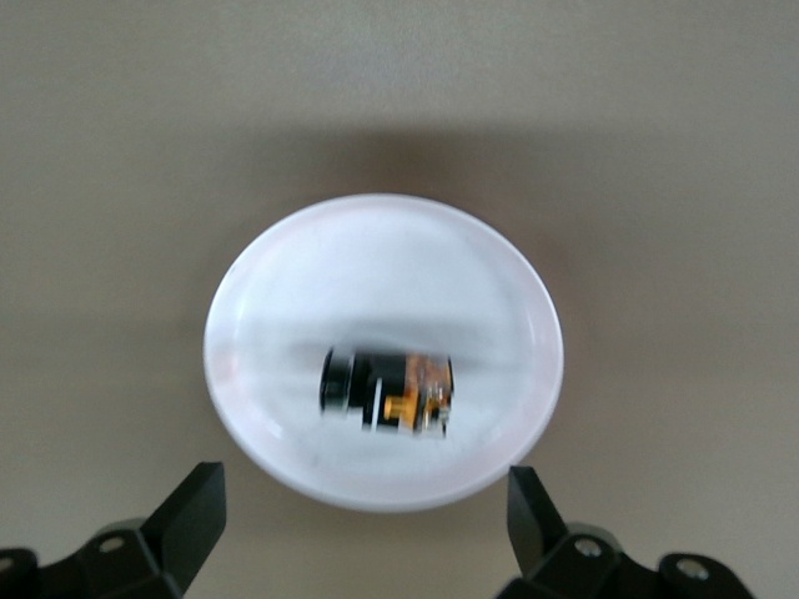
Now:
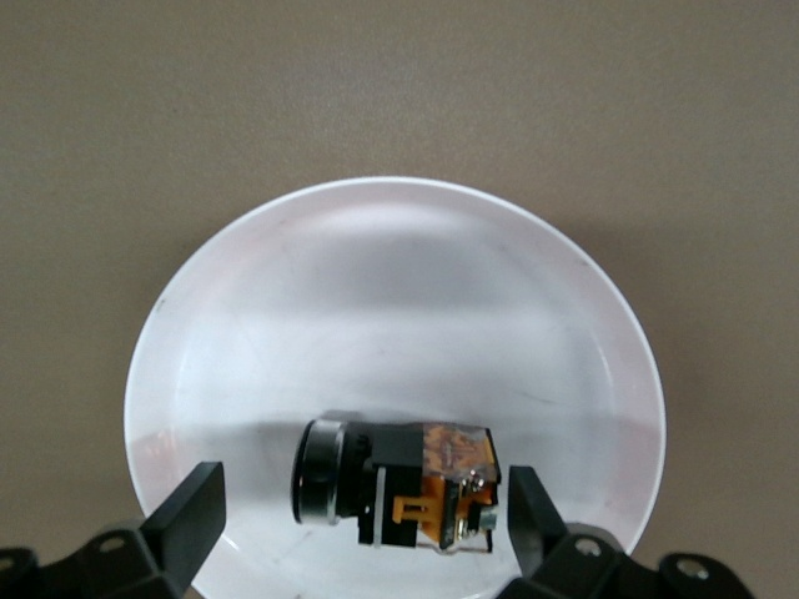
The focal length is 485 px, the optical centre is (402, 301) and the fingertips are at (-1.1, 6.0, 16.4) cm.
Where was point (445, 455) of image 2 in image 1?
[419, 374]
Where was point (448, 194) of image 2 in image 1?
[433, 209]
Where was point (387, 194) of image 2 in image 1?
[390, 204]
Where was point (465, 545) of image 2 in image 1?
[429, 434]
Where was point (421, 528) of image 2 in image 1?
[401, 422]
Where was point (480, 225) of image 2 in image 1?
[452, 228]
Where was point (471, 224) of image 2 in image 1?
[446, 226]
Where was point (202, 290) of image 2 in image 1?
[256, 261]
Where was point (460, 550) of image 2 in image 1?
[426, 437]
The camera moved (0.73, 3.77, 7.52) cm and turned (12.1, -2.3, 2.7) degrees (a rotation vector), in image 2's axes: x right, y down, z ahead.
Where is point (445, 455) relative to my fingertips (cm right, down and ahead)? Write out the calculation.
Same point in image 1: (419, 374)
Lens distortion: small
With the camera's turn undone = (419, 374) rotated by (-12.1, 2.3, -2.7) degrees = (446, 483)
Shift in y = 483 - 455 = 28 px
Pixels from centre = 483 - 301 = 182 px
Depth = (focal length · move down - pixels from centre · move ahead) / shift = (485 · 3.77 - 182 · 7.52) / 28 = (1828.45 - 1368.64) / 28 = 459.81 / 28 = 16.4 cm
Right of the camera = (x - centre x) · depth / focal length = (445 - 402) · 16.4 / 485 = 1.5 cm
Down from the camera = (y - centre y) · depth / focal length = (455 - 301) · 16.4 / 485 = 5.2 cm
From the fingertips = (right, down, depth) - fingertips = (1.5, 5.2, 16.4) - (-1.1, 6.0, 16.4) = (2.6, -0.8, 0.0) cm
Between the fingers? maybe
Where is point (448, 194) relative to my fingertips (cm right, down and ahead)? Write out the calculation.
Same point in image 1: (433, 209)
Lens distortion: small
With the camera's turn undone = (433, 209) rotated by (-12.1, 2.3, -2.7) degrees = (450, 311)
Shift in y = 311 - 194 = 117 px
Pixels from centre = 311 - 301 = 10 px
Depth = (focal length · move down - pixels from centre · move ahead) / shift = (485 · 3.77 - 10 · 7.52) / 117 = (1828.45 - 75.2) / 117 = 1753.25 / 117 = 15.0 cm
Right of the camera = (x - centre x) · depth / focal length = (448 - 402) · 15.0 / 485 = 1.4 cm
Down from the camera = (y - centre y) · depth / focal length = (194 - 301) · 15.0 / 485 = -3.3 cm
From the fingertips = (right, down, depth) - fingertips = (1.4, -3.3, 15.0) - (-1.1, 6.0, 16.4) = (2.5, -9.3, -1.4) cm
Between the fingers? no
